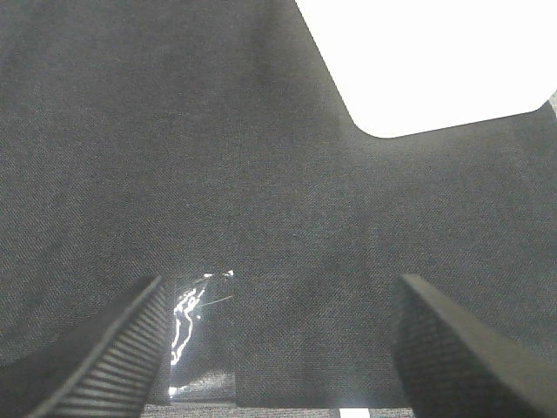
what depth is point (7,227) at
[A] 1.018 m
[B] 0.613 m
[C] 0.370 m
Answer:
C
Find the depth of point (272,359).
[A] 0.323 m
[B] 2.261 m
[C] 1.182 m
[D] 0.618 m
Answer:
A
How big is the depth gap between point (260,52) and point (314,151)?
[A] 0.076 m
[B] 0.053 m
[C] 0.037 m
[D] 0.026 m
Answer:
A
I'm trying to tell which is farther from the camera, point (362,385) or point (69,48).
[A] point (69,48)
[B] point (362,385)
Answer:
A
